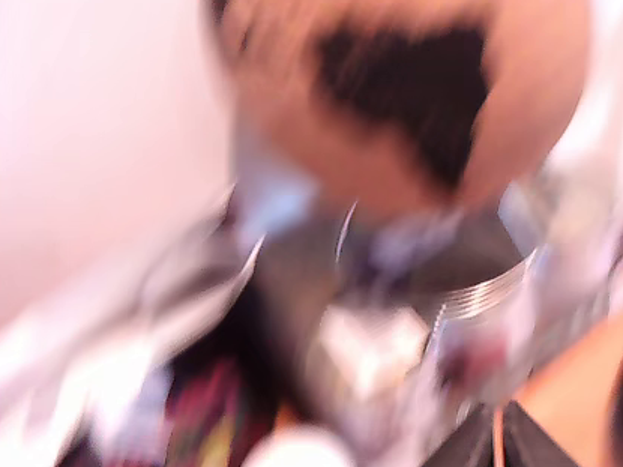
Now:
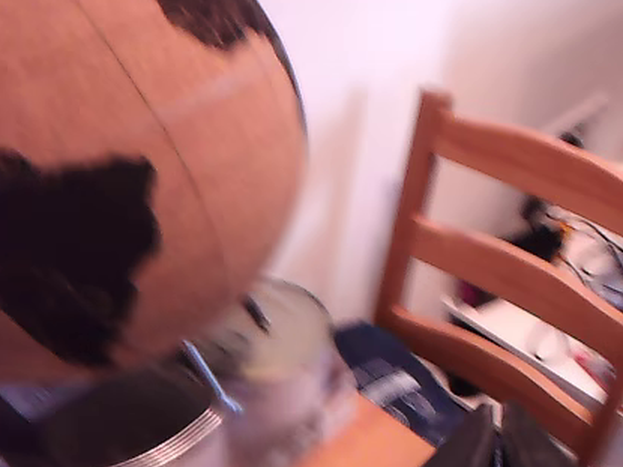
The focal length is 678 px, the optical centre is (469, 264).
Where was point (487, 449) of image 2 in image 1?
on the gripper
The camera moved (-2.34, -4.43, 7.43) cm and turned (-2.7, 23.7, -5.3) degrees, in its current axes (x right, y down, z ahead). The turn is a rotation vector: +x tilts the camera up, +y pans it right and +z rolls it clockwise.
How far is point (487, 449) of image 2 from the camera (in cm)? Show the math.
Same point in image 1: it moves with the camera, so can't triangulate
Estimated depth ~ 11.0 cm
